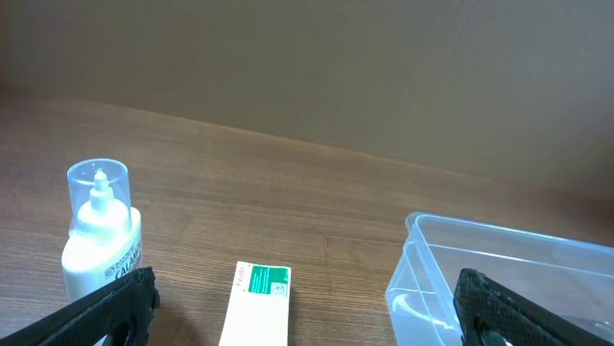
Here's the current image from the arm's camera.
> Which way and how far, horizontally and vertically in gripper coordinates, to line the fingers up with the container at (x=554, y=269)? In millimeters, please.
Right by 259 millimeters and down by 160 millimeters.
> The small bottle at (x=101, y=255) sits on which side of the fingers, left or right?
Left.
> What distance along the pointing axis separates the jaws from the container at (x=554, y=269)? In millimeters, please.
176 millimeters.
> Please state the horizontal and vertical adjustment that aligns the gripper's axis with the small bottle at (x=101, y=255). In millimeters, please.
Left by 124 millimeters and down by 54 millimeters.
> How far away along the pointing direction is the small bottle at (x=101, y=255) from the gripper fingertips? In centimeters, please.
7.4 centimeters.
